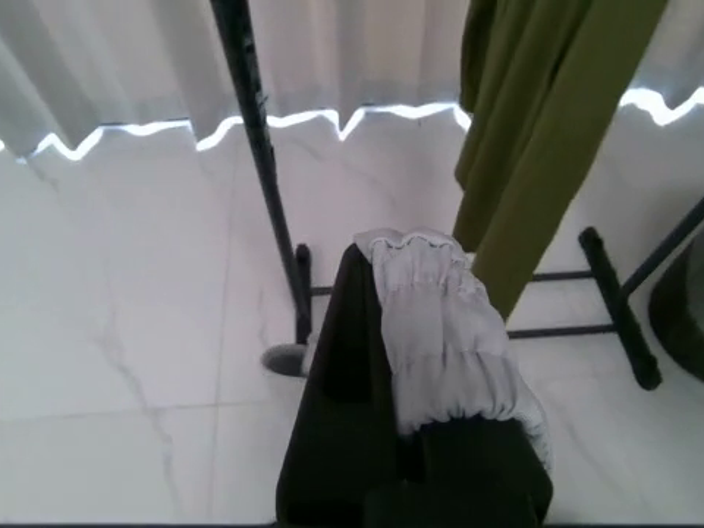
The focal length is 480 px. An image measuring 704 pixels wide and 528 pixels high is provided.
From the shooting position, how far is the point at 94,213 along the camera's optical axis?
122.2 cm

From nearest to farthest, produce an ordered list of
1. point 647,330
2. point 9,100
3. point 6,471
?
1. point 6,471
2. point 647,330
3. point 9,100

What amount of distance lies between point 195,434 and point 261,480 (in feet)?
0.528

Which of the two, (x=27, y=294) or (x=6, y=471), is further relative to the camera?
(x=27, y=294)

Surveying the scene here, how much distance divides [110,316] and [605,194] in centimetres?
126.1

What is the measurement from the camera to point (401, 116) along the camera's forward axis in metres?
1.414

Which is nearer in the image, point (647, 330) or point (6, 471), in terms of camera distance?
point (6, 471)

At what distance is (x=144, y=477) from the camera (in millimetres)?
890

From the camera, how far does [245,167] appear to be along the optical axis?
130.0cm

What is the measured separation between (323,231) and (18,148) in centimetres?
89.0

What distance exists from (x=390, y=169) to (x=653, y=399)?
2.643 feet

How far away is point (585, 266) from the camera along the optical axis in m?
1.144

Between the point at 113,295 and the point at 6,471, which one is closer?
the point at 6,471

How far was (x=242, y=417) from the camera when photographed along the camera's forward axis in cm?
95.0

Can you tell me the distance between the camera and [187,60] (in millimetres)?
1168

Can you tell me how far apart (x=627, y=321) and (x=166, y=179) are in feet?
3.863

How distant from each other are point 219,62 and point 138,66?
205mm

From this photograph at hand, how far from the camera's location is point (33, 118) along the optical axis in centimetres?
127.1

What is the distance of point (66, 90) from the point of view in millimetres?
1221

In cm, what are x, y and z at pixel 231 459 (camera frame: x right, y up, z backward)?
(-23.1, -37.6, -90.7)

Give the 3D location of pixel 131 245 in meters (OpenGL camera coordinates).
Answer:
(-0.545, 0.045, -1.169)

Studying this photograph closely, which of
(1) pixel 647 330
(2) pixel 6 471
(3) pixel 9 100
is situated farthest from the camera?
(3) pixel 9 100

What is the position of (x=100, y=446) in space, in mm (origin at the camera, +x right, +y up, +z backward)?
(-492, -358, -919)
